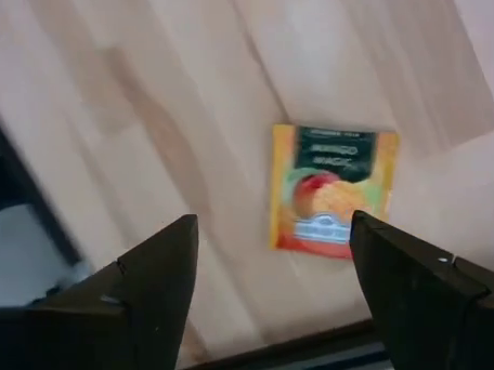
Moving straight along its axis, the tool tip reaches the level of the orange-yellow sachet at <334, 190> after three inches.
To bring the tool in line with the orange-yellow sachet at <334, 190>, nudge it right.
